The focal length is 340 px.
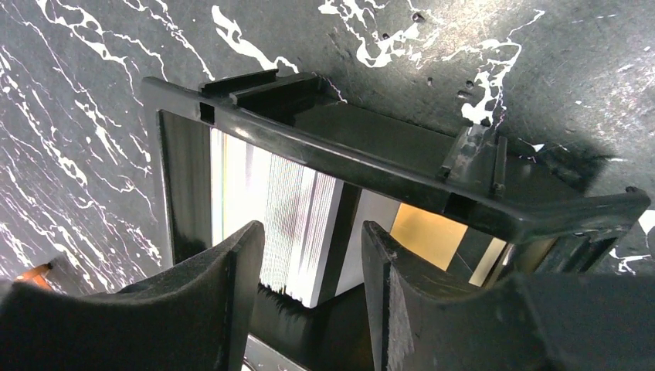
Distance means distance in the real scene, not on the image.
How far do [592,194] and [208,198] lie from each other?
179 mm

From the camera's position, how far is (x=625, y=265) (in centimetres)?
14.8

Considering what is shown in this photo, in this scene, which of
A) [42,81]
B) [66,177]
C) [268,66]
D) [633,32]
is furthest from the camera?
[66,177]

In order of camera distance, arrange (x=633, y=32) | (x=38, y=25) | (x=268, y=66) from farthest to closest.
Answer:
1. (x=38, y=25)
2. (x=268, y=66)
3. (x=633, y=32)

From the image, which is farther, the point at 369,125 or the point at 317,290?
the point at 317,290

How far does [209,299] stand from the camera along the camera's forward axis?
0.256 feet

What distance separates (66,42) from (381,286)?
0.32 metres

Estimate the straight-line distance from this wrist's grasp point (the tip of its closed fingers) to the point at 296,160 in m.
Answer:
0.05

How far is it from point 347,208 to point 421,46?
0.08 m

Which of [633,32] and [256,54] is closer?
[633,32]

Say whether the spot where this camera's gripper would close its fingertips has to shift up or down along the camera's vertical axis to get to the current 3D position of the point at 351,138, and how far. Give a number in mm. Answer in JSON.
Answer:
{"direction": "up", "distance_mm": 36}

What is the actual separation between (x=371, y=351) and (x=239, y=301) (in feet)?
0.28

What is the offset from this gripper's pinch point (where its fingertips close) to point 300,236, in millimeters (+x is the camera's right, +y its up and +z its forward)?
(-5, -5, 10)

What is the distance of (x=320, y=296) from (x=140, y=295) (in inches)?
4.50

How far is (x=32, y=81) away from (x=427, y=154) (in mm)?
382

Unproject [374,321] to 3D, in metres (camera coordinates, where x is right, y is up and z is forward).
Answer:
(0.015, -0.042, 0.107)

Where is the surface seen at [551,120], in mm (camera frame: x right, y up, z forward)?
(93, 29, 138)

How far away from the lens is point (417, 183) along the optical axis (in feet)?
0.30

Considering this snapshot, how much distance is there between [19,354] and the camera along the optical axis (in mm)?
34

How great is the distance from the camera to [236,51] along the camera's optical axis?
0.20 m

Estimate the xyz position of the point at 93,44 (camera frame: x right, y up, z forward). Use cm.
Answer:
(-17.9, 11.0, 25.3)

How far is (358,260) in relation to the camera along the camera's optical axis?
184 mm

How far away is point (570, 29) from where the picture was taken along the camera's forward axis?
0.408ft

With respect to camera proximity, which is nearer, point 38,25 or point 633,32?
point 633,32

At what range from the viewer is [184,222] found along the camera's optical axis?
0.17 meters

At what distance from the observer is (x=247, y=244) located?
115 mm

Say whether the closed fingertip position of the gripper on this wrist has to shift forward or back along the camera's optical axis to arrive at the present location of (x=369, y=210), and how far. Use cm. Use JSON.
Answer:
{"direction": "forward", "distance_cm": 2.0}
